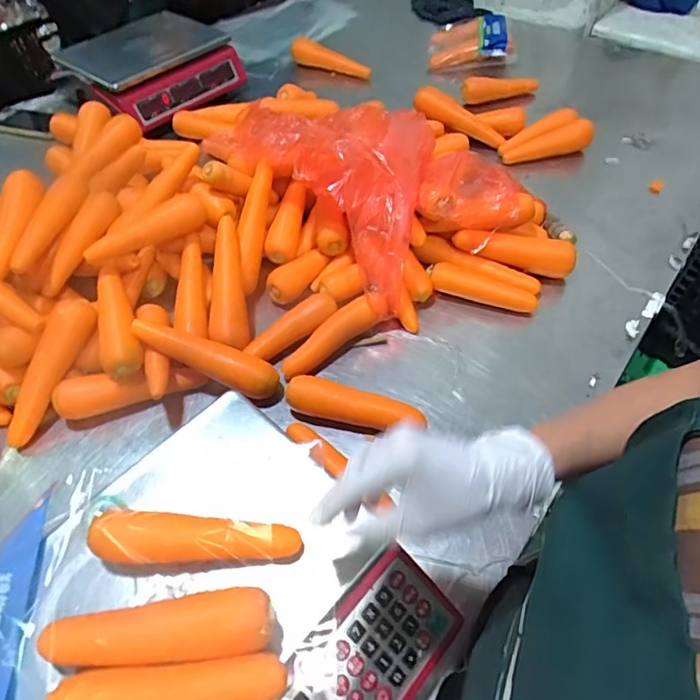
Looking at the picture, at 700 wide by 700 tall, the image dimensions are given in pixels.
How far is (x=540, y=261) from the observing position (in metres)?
0.74

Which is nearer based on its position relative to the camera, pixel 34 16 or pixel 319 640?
pixel 319 640

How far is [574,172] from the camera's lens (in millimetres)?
922

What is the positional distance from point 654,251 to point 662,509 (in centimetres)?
65.9

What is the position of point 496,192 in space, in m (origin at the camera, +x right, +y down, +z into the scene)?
(0.204, -0.221, 0.721)

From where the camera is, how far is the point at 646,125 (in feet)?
3.23

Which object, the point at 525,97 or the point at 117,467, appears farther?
the point at 525,97

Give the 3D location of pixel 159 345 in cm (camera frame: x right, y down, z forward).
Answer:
(-22.6, -0.5, 61.0)

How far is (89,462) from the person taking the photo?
0.60 metres

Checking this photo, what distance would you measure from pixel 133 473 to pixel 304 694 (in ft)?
0.77

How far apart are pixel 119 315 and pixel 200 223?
0.536ft

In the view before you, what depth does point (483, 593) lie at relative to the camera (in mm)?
509

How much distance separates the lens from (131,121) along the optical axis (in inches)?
32.97

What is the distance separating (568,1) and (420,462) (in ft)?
4.43

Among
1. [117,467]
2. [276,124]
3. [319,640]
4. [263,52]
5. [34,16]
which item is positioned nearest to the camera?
[319,640]

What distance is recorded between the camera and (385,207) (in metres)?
0.65

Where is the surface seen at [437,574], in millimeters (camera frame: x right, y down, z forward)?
(88, 225, 517)

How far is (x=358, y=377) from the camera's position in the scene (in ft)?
2.20

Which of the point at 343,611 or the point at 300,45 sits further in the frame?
the point at 300,45

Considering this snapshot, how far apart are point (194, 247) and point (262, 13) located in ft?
3.00

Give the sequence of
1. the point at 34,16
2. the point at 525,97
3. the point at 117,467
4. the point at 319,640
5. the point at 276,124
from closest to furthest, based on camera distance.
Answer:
1. the point at 319,640
2. the point at 117,467
3. the point at 276,124
4. the point at 525,97
5. the point at 34,16

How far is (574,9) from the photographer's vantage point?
1178mm

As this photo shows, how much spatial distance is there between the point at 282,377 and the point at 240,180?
290mm
